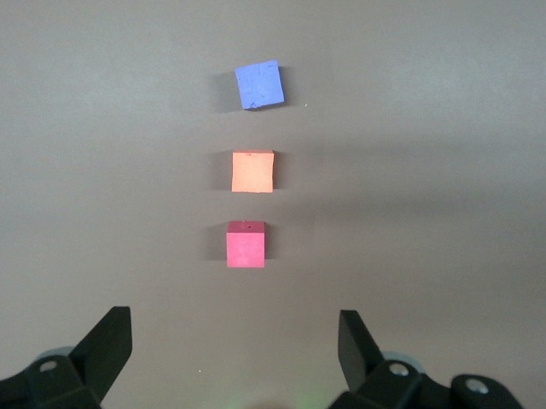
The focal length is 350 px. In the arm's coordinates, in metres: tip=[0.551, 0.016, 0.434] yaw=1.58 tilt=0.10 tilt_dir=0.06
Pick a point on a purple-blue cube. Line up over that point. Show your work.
Purple-blue cube: at (259, 79)
Where the gripper would land: (249, 191)
Gap right in the picture ≈ 0.020 m
Gap up in the picture ≈ 0.164 m
Picture right, in the arm's axes = (cos(yaw), sin(yaw)) = (cos(1.58), sin(1.58)) = (-0.009, 1.000)
Picture up, in the arm's axes = (-sin(yaw), cos(yaw)) = (-1.000, -0.009)
Move = gap right × picture right + gap up × picture up = 0.020 × (-0.009, 1.000) + 0.164 × (-1.000, -0.009) = (-0.164, 0.019) m
Target = tip + move = (0.551, 0.016) + (-0.164, 0.019) = (0.387, 0.035) m
Length of the move = √((-0.164)² + 0.019²) = 0.165 m
Lined up already (within 0.02 m)? 0.165 ≥ 0.02, so no
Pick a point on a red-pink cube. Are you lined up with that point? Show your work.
Red-pink cube: at (246, 235)
Where the gripper would land: (249, 191)
Gap right in the picture ≈ -0.007 m
Gap up in the picture ≈ -0.072 m
Picture right, in the arm's axes = (cos(yaw), sin(yaw)) = (cos(1.58), sin(1.58)) = (-0.009, 1.000)
Picture up, in the arm's axes = (-sin(yaw), cos(yaw)) = (-1.000, -0.009)
Move = gap right × picture right + gap up × picture up = -0.007 × (-0.009, 1.000) + (-0.072) × (-1.000, -0.009) = (0.072, -0.006) m
Target = tip + move = (0.551, 0.016) + (0.072, -0.006) = (0.623, 0.010) m
Length of the move = √(0.072² + (-0.006)²) = 0.072 m
Lined up (within 0.02 m)? 0.072 ≥ 0.02, so no
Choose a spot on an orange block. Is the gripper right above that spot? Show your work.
Orange block: at (251, 164)
Where the gripper would land: (249, 191)
Gap right in the picture ≈ 0.004 m
Gap up in the picture ≈ 0.040 m
Picture right, in the arm's axes = (cos(yaw), sin(yaw)) = (cos(1.58), sin(1.58)) = (-0.009, 1.000)
Picture up, in the arm's axes = (-sin(yaw), cos(yaw)) = (-1.000, -0.009)
Move = gap right × picture right + gap up × picture up = 0.004 × (-0.009, 1.000) + 0.040 × (-1.000, -0.009) = (-0.040, 0.004) m
Target = tip + move = (0.551, 0.016) + (-0.040, 0.004) = (0.511, 0.020) m
Length of the move = √((-0.040)² + 0.004²) = 0.040 m
Lined up (within 0.02 m)? 0.040 ≥ 0.02, so no
